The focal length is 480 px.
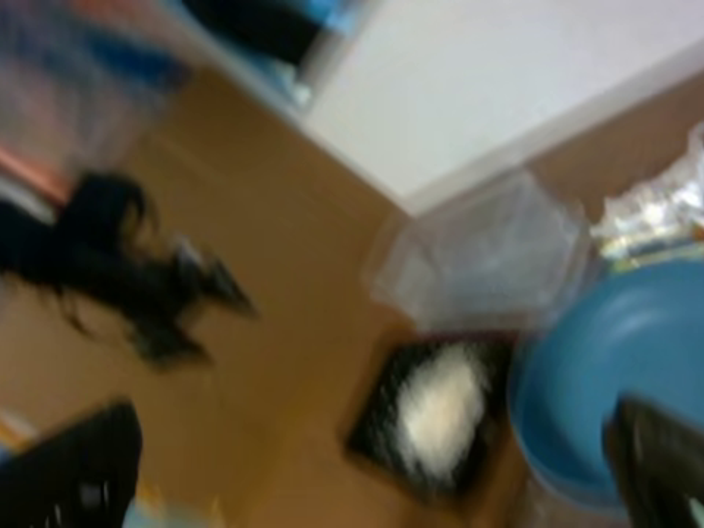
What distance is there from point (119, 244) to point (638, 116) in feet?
2.008

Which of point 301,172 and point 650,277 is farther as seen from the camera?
point 301,172

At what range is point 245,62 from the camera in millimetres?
1079

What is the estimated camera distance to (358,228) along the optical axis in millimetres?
1165

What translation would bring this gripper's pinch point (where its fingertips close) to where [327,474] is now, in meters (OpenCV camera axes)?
(-0.039, 0.286, 0.631)

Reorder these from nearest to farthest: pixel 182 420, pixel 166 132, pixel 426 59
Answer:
1. pixel 426 59
2. pixel 182 420
3. pixel 166 132

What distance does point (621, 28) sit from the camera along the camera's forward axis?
0.570 metres

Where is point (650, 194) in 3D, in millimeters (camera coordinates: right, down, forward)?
(275, -64, 428)

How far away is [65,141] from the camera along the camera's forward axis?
0.945 metres

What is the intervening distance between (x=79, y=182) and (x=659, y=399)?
1.788ft

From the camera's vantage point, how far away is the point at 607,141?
594 mm

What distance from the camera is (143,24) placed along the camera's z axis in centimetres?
102.9

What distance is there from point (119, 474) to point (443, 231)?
0.650m

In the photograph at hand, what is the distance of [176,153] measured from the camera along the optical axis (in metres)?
1.024

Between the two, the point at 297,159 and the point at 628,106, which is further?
the point at 297,159

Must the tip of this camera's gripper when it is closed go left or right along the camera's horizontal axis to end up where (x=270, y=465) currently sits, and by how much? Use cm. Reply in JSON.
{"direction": "left", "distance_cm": 16.2}

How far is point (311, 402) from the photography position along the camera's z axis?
3.112 feet

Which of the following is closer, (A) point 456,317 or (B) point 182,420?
(A) point 456,317

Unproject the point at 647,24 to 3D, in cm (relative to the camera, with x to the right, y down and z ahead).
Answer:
(35.2, -28.5, 55.0)

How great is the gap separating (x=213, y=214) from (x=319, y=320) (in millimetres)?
329

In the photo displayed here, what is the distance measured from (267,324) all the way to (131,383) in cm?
28.6

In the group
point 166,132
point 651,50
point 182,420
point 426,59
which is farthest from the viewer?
point 166,132

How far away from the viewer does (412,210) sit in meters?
1.210

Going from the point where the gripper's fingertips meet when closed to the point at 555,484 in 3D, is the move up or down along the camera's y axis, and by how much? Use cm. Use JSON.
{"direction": "down", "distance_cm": 12.3}

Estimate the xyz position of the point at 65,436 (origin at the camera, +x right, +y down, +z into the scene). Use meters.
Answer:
(-0.045, 0.027, 0.076)

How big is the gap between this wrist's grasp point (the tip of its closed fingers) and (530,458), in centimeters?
31.8

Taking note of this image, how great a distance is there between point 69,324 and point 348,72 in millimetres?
703
